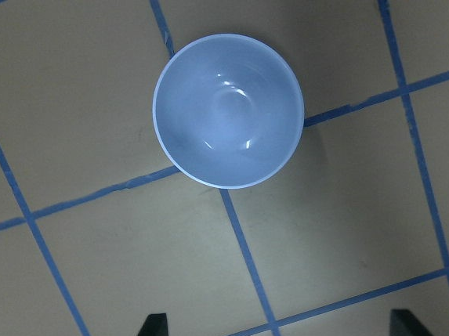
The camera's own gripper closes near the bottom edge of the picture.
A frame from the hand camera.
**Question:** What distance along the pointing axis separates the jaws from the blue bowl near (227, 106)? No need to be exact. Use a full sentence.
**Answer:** The forward offset of the blue bowl near (227, 106) from the gripper's fingertips along the approach axis is 27 centimeters.

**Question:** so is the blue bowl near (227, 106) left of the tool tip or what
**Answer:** Yes.

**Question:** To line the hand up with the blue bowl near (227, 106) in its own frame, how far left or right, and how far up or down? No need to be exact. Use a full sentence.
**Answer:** The in-plane displacement from the gripper axis to the blue bowl near (227, 106) amounts to 4 centimeters left and 12 centimeters up.

